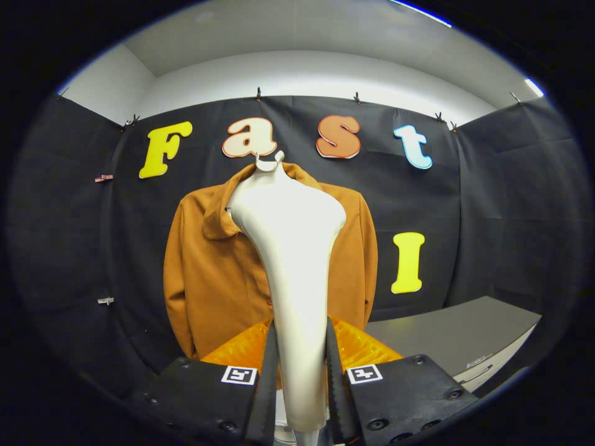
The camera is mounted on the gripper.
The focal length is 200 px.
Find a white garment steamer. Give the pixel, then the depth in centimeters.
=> (290, 266), 11.7 cm
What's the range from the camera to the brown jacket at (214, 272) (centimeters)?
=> 33.2 cm
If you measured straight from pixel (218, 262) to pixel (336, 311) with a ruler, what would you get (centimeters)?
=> 23.9 cm
